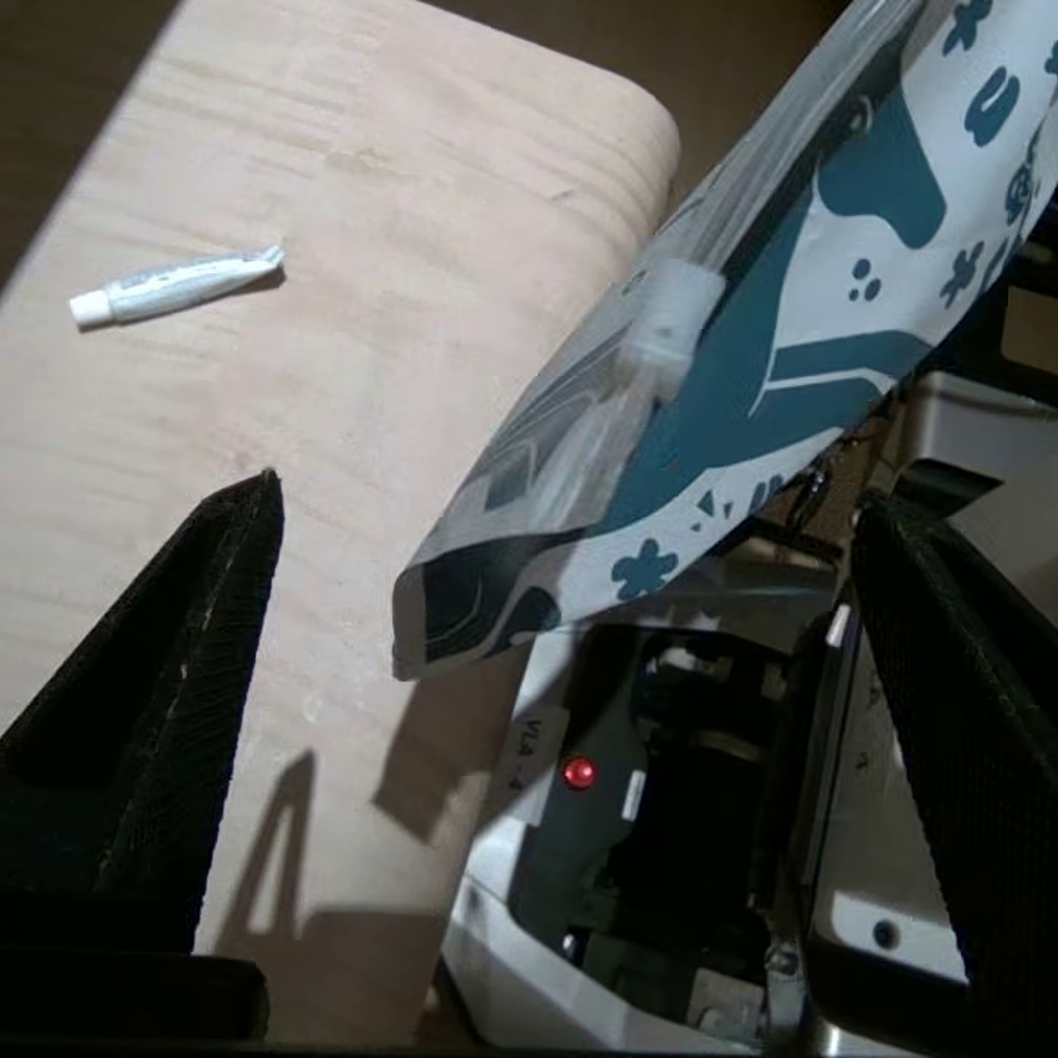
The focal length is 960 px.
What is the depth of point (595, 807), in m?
0.803
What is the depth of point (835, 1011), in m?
0.377
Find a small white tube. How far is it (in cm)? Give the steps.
Position in the image: (168, 288)
Opposite edges: (72, 313), (283, 260)
Size in the image = √((283 - 72)² + (313 - 260)²) = 218 px
Actual size ≈ 7.1 cm
Depth = focal length · actual size / size in the image = 960 · 7.1 / 218 = 31.3 cm
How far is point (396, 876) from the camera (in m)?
0.286
